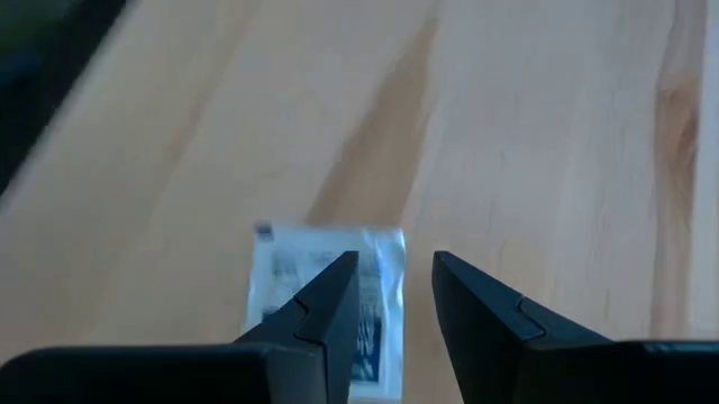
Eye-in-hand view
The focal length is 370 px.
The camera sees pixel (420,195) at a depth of 12.5 cm.
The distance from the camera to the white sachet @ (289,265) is 11.7 cm.
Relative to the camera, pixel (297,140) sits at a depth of 13.2 cm.
